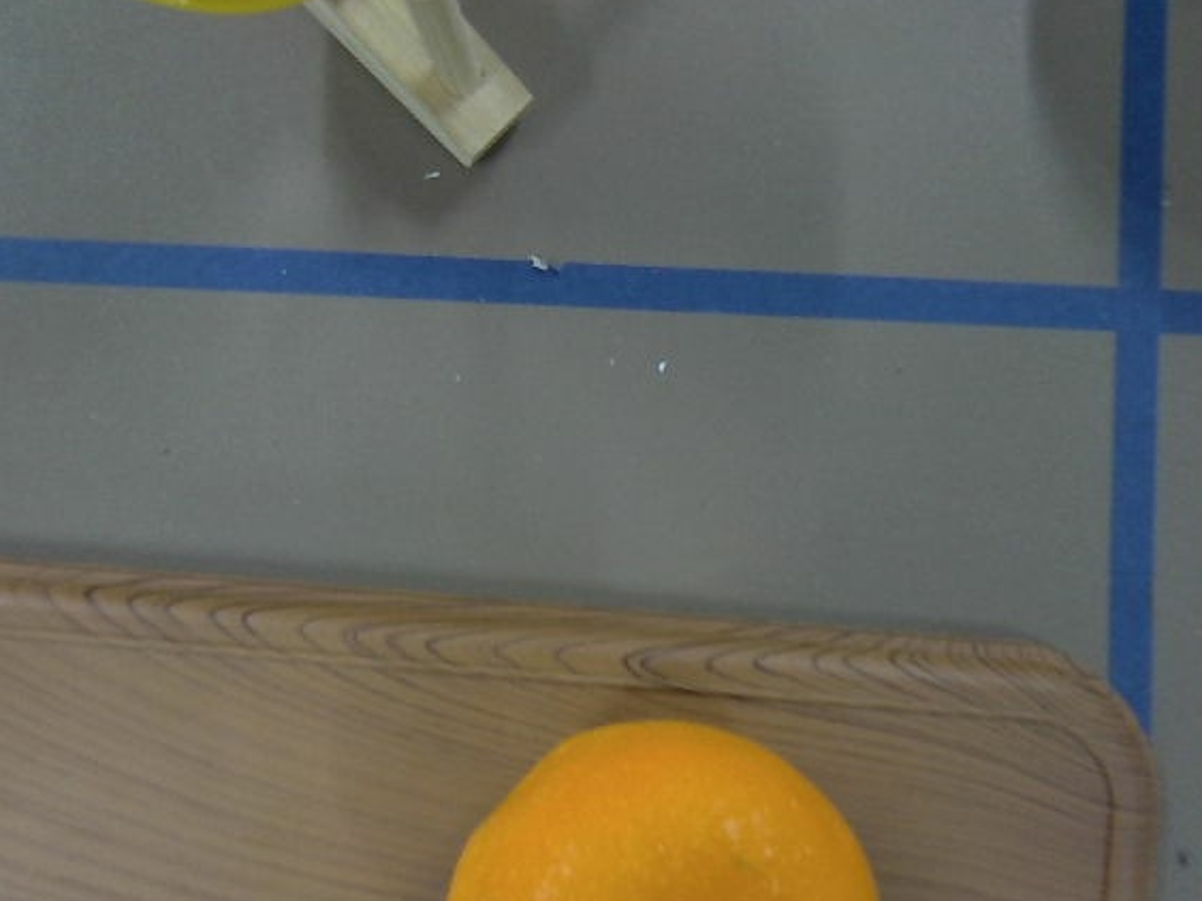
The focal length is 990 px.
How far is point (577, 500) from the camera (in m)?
0.223
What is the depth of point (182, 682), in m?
0.209
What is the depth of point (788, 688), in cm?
20.9
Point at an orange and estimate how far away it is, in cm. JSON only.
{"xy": [665, 872], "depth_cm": 15.8}
